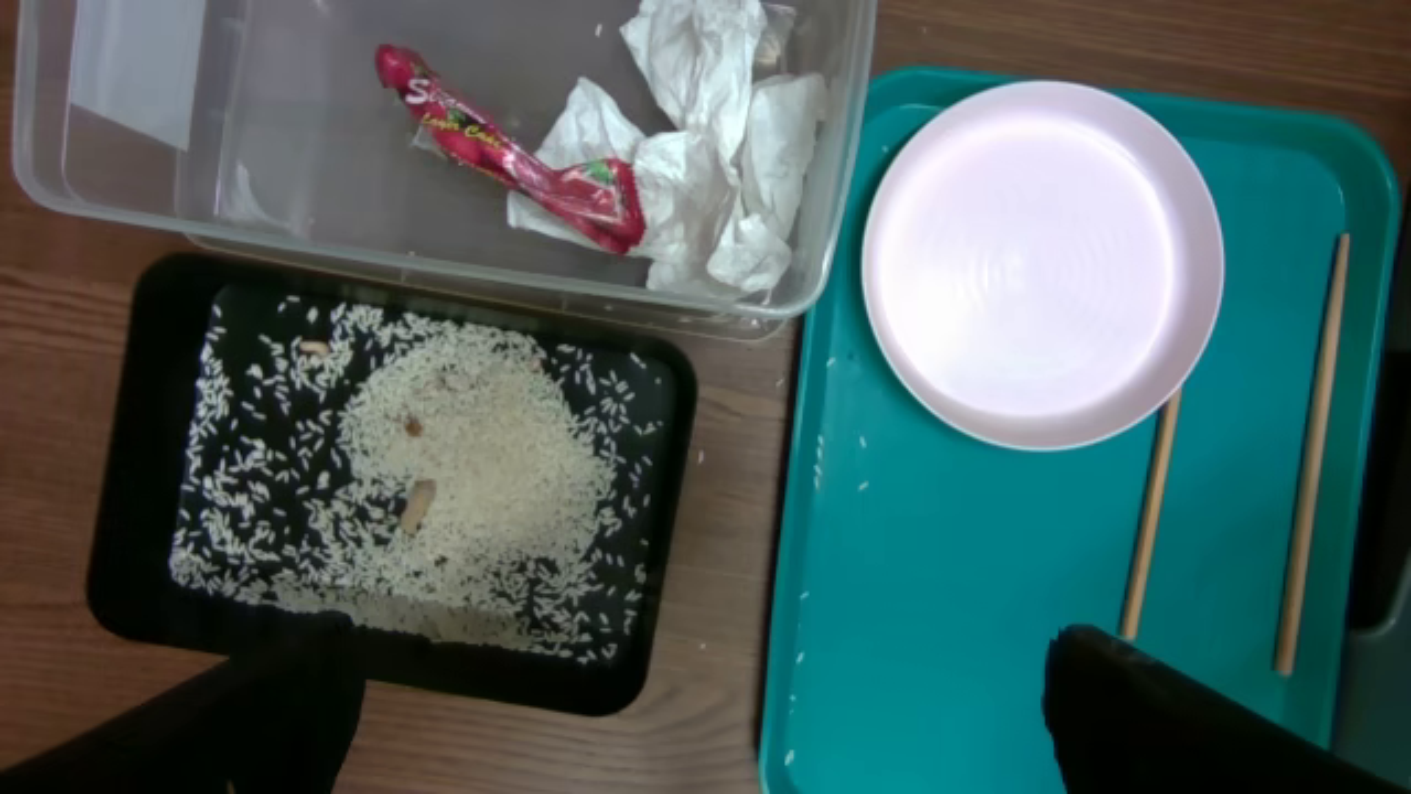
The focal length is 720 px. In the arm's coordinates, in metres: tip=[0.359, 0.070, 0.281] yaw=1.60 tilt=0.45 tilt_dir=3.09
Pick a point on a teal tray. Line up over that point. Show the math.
Teal tray: at (949, 561)
Where the gripper would land: (686, 459)
Offset right in the image: about 0.141 m
Offset up in the image: about -0.054 m
Image right, in the arm's axes = (cos(yaw), sin(yaw)) = (cos(1.60), sin(1.60)) = (-0.029, 1.000)
Image up, in the arm's axes = (-sin(yaw), cos(yaw)) = (-1.000, -0.029)
Move = offset right * image right + offset up * image up = 0.141 * (-0.029, 1.000) + (-0.054) * (-1.000, -0.029) = (0.050, 0.143) m
Target = tip + move = (0.359, 0.070) + (0.050, 0.143) = (0.409, 0.213) m
Length of the move = sqrt(0.050^2 + 0.143^2) = 0.151 m
Lined up to begin with (within 0.02 m)? 0.151 >= 0.02, so no
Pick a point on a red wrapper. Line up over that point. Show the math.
Red wrapper: at (585, 190)
Where the gripper would land: (686, 459)
Offset right in the image: about -0.049 m
Offset up in the image: about 0.131 m
Image right, in the arm's axes = (cos(yaw), sin(yaw)) = (cos(1.60), sin(1.60)) = (-0.029, 1.000)
Image up, in the arm's axes = (-sin(yaw), cos(yaw)) = (-1.000, -0.029)
Move = offset right * image right + offset up * image up = -0.049 * (-0.029, 1.000) + 0.131 * (-1.000, -0.029) = (-0.130, -0.053) m
Target = tip + move = (0.359, 0.070) + (-0.130, -0.053) = (0.229, 0.017) m
Length of the move = sqrt((-0.130)^2 + (-0.053)^2) = 0.140 m
Lined up to begin with (within 0.02 m)? 0.140 >= 0.02, so no
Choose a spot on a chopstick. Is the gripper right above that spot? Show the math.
Chopstick: at (1315, 440)
Where the gripper would land: (686, 459)
Offset right in the image: about 0.341 m
Offset up in the image: about 0.011 m
Image right, in the arm's axes = (cos(yaw), sin(yaw)) = (cos(1.60), sin(1.60)) = (-0.029, 1.000)
Image up, in the arm's axes = (-sin(yaw), cos(yaw)) = (-1.000, -0.029)
Move = offset right * image right + offset up * image up = 0.341 * (-0.029, 1.000) + 0.011 * (-1.000, -0.029) = (-0.021, 0.341) m
Target = tip + move = (0.359, 0.070) + (-0.021, 0.341) = (0.338, 0.411) m
Length of the move = sqrt((-0.021)^2 + 0.341^2) = 0.342 m
Lined up (within 0.02 m)? 0.342 >= 0.02, so no
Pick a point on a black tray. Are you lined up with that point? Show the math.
Black tray: at (148, 609)
Where the gripper would land: (686, 459)
Offset right in the image: about -0.280 m
Offset up in the image: about -0.080 m
Image right, in the arm's axes = (cos(yaw), sin(yaw)) = (cos(1.60), sin(1.60)) = (-0.029, 1.000)
Image up, in the arm's axes = (-sin(yaw), cos(yaw)) = (-1.000, -0.029)
Move = offset right * image right + offset up * image up = -0.280 * (-0.029, 1.000) + (-0.080) * (-1.000, -0.029) = (0.088, -0.278) m
Target = tip + move = (0.359, 0.070) + (0.088, -0.278) = (0.447, -0.208) m
Length of the move = sqrt(0.088^2 + (-0.278)^2) = 0.292 m
Lined up (within 0.02 m)? 0.292 >= 0.02, so no
